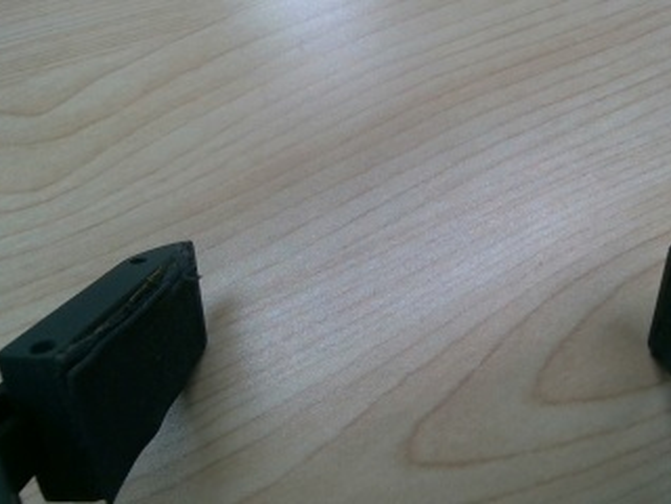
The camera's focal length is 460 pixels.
the spot at [391, 87]/the spot at [567, 280] farther from lens: The spot at [391, 87]
closest between the table at [376, 158] and the spot at [24, 72]: The table at [376, 158]
depth reading for the spot at [437, 124]: 115 millimeters
the spot at [279, 442] or the spot at [516, 72] in front: The spot at [279, 442]
the spot at [334, 324] camera distance: 96 millimeters
est. distance the spot at [334, 324] to the table at [376, 158]: 43 millimeters
